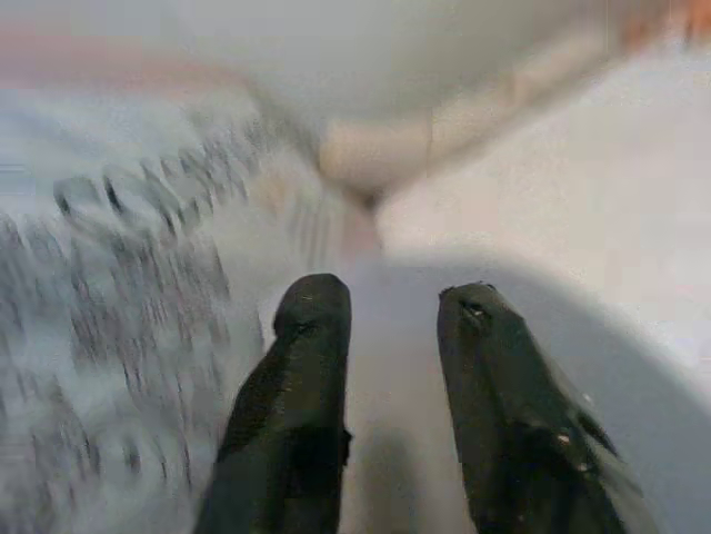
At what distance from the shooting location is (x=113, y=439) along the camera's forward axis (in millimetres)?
200

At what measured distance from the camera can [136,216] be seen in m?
0.322

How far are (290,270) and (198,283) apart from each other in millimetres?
155

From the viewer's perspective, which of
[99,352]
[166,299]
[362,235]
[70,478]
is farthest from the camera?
[362,235]

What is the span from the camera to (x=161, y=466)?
20.9 cm

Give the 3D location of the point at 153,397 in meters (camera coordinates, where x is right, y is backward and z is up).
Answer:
(-0.107, -0.233, -0.066)

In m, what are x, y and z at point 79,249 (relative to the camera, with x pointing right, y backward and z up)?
(-0.161, -0.256, 0.012)

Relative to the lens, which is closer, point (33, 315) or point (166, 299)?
point (33, 315)

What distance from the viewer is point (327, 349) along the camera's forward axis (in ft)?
0.237

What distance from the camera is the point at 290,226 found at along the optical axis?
573mm

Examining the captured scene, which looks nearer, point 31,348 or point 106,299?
point 31,348

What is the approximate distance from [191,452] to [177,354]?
0.062m

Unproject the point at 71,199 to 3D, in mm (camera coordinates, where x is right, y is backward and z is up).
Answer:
(-181, -280, 44)

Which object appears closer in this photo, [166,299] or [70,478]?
[70,478]

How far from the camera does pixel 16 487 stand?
157mm

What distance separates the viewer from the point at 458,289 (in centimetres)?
9.8

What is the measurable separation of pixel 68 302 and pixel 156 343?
51 mm

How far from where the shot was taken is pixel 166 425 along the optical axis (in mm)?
228

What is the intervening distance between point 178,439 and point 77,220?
14.7 centimetres

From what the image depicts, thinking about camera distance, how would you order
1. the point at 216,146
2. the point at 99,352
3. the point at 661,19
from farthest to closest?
the point at 661,19 → the point at 216,146 → the point at 99,352

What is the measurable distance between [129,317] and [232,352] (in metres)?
0.076

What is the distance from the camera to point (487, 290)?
0.091 meters

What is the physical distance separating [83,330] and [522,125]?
917 millimetres
